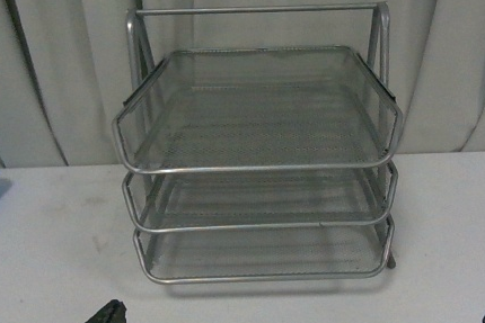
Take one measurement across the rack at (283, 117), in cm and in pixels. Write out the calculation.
Actual size ≈ 24.6 cm
Edges: (117, 148), (399, 139)
Apparent size = sqrt((399 - 117)^2 + (148 - 139)^2) = 282 px
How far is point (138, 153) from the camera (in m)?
0.425
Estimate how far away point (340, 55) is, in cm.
63.4
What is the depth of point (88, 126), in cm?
69.7
